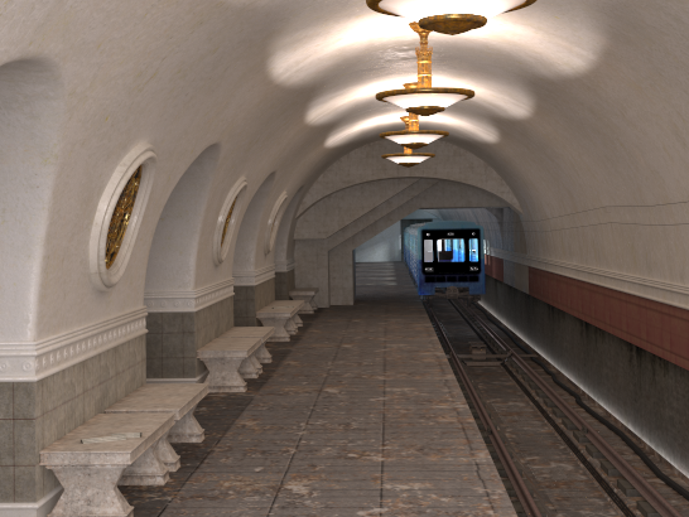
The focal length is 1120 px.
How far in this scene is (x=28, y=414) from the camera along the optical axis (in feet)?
24.0

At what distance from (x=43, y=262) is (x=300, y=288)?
19815 mm

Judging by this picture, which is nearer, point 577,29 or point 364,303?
point 577,29

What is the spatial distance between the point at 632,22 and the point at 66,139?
470cm

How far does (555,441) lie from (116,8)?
11452mm

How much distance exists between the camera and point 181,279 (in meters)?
13.3

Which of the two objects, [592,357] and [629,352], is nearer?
[629,352]

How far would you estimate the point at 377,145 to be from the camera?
2567cm

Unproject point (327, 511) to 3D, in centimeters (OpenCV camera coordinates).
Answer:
(-12, 172, 776)

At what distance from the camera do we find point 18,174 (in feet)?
22.9

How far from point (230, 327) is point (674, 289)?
253 inches

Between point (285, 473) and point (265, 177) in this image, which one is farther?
point (265, 177)

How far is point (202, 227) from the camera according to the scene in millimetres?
13286

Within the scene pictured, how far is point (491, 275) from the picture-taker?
118 feet

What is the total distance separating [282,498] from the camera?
814 centimetres

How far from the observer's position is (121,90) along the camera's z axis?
24.3 ft

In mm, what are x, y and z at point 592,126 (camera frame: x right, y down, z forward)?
(3027, -1612, 13646)

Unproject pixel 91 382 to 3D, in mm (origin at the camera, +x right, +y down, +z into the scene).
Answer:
(-1954, 957, 8685)

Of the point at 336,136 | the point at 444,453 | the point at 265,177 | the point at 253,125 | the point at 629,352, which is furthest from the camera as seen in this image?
the point at 336,136

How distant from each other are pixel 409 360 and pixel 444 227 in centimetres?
2036

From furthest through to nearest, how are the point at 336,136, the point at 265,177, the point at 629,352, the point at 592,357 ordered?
1. the point at 336,136
2. the point at 592,357
3. the point at 265,177
4. the point at 629,352

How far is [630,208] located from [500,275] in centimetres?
1884

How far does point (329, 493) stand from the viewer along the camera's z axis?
8270 millimetres
